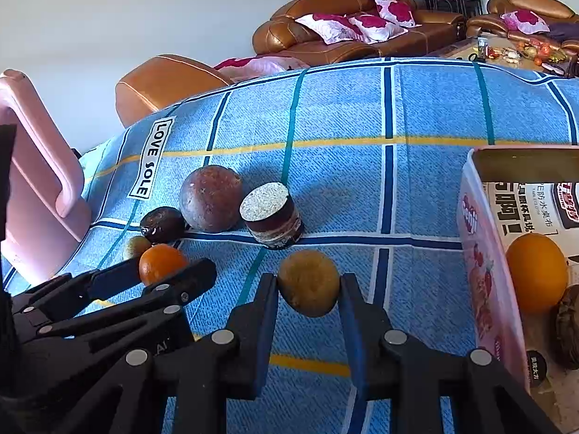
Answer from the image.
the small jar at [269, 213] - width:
3.1 cm
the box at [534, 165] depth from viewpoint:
13.8 cm
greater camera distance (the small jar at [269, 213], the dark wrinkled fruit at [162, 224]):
the dark wrinkled fruit
